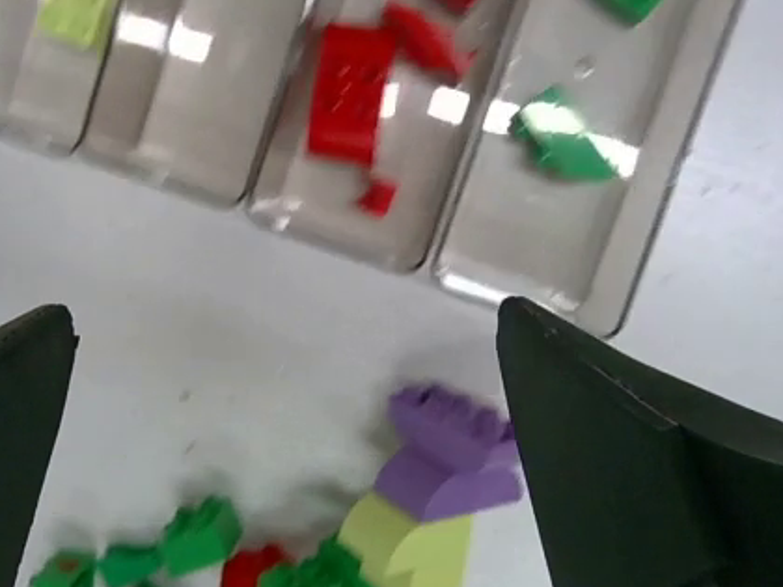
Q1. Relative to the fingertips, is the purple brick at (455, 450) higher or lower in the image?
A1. lower

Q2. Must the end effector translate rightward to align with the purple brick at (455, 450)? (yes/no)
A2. yes

